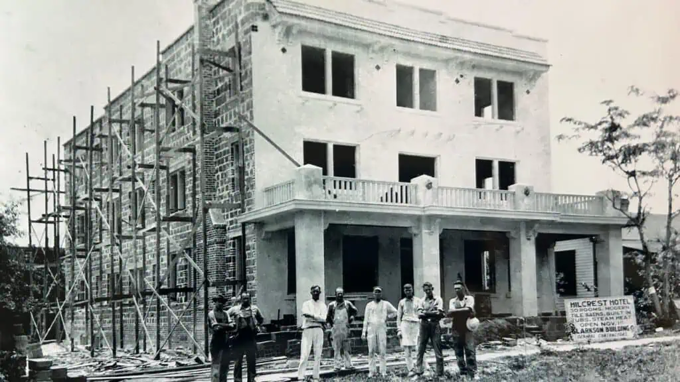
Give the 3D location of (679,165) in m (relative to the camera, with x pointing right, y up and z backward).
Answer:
(7.65, 0.58, -18.64)

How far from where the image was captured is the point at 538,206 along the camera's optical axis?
24.7m

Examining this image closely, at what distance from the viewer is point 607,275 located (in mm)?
25484

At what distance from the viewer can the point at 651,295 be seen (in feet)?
73.6

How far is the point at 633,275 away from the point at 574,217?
519 centimetres

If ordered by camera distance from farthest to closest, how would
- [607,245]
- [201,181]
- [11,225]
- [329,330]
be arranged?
[607,245] > [201,181] > [329,330] > [11,225]

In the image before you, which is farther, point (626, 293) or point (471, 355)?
point (626, 293)

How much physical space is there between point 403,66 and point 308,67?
3210mm

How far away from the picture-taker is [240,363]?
581 inches

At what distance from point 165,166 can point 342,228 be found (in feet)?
19.7

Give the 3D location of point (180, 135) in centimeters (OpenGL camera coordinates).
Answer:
(-538, 187, -2788)

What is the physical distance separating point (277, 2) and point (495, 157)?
8.99 m

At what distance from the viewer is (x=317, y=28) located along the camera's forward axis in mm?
24094

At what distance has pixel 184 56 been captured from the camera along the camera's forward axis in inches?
1070

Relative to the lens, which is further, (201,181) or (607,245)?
(607,245)

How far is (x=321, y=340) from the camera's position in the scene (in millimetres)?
15773

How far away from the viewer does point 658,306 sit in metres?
22.1

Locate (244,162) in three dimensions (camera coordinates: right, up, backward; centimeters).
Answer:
(-274, 81, -2364)

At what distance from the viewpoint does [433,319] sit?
15.1m

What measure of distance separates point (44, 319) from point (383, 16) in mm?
15252

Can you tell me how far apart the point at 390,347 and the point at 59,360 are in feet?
32.0

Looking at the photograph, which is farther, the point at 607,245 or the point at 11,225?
the point at 607,245

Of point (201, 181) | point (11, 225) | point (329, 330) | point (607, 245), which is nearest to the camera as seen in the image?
point (11, 225)
